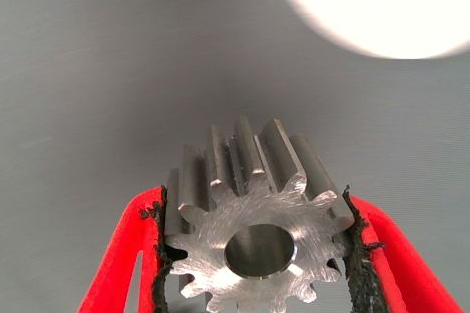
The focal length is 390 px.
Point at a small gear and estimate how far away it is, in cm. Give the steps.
Position in the image: (259, 216)
Opposite edges: (166, 215), (352, 221)
Size in pixels = √((352 − 166)² + (221 − 215)²) = 186 px
Real size ≈ 4.0 cm
Distance = focal length × real size ÷ size in pixels = 390 × 4.0 ÷ 186 = 8.4 cm
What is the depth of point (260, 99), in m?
0.176
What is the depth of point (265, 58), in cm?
16.9
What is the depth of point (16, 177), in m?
0.166
